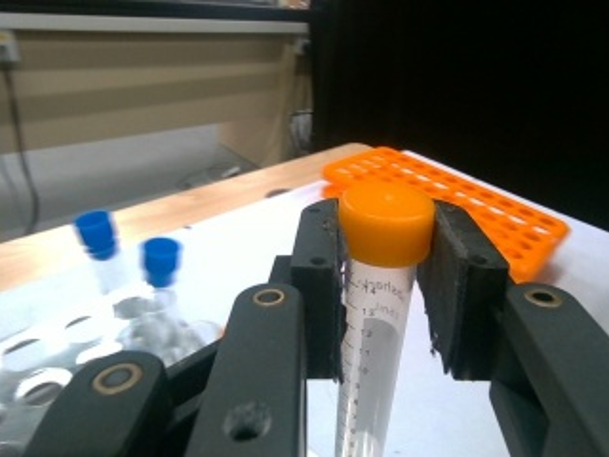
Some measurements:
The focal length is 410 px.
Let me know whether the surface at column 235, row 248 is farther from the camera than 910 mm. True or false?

False.

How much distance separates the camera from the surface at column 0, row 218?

Around 1437 mm.

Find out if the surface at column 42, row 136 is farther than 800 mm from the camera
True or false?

True.

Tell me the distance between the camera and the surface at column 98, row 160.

Around 2044 mm.

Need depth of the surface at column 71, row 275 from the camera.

Around 350 mm.

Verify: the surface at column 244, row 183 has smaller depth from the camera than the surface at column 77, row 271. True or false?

False.

